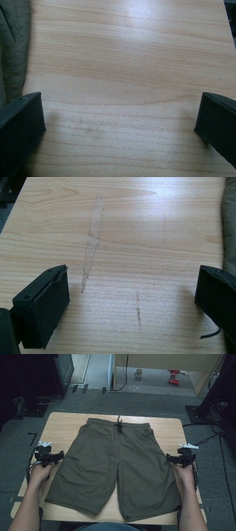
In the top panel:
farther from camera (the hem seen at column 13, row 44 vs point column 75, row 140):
hem seen at column 13, row 44
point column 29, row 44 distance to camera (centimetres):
12.3
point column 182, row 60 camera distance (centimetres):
12.5
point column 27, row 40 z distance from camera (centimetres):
12.0
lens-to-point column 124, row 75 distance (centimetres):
11.4
